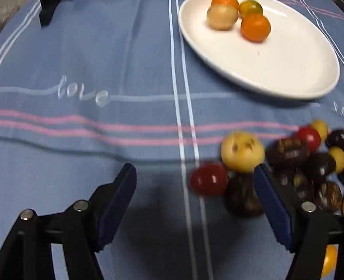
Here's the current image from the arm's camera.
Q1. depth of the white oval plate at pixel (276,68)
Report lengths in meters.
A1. The depth is 0.235 m.

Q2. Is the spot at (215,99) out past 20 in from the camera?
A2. No.

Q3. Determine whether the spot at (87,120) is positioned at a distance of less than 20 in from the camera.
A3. Yes.

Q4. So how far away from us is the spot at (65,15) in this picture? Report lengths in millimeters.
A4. It's roughly 278 mm from the lens.

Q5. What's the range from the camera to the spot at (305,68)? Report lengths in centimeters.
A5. Depth: 23.7 cm.

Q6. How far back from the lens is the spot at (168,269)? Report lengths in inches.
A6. Approximately 5.7 in.

